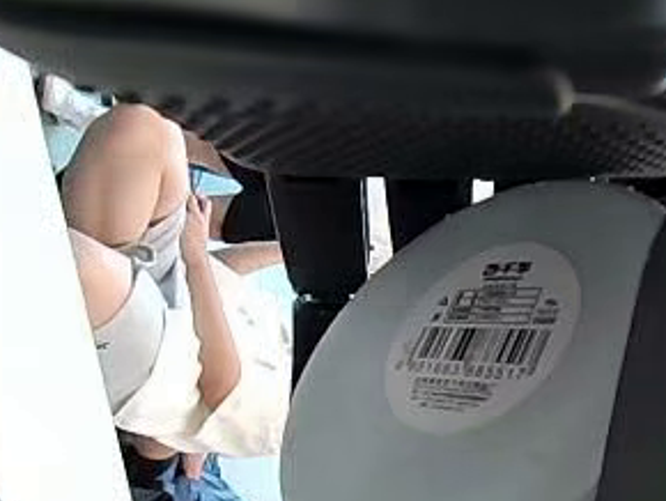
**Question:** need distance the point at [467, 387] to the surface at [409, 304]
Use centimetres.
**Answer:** 2.2 cm

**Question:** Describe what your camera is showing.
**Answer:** A pale, rounded object with an oval barcode label is close to the camera beside dark gripper-like parts, with a person's bare arm and leg, light-coloured fabric and some blue in the bright background.

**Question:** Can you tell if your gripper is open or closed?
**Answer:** No, the dark parts in view don't show clearly whether it is open or closed.

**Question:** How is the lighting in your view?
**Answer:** The background is very bright and washed out in places, while the dark parts up close are in shadow.

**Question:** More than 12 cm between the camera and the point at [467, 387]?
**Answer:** no

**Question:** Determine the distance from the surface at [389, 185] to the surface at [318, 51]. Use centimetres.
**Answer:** It's about 6.9 cm.

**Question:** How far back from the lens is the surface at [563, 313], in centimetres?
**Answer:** Maybe 8.3 cm.

